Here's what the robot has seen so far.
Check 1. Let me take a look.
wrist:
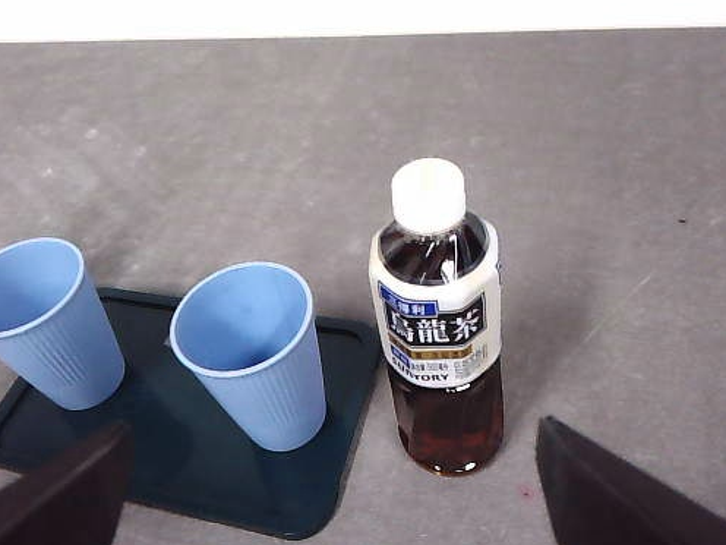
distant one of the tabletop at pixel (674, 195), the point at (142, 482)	the tabletop at pixel (674, 195)
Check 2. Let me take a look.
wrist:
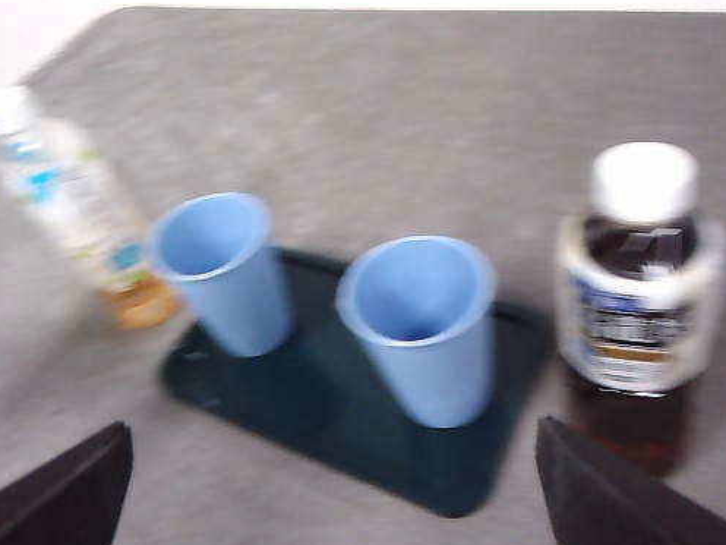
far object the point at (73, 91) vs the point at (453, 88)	the point at (73, 91)
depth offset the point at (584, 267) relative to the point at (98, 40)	-65.7 centimeters
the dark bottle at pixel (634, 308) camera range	27.4 centimeters
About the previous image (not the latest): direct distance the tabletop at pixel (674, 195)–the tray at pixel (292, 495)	37.2 centimeters
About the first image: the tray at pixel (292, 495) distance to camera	40.1 centimeters
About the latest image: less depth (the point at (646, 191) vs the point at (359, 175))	the point at (646, 191)
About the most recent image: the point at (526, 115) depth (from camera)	62.5 centimeters
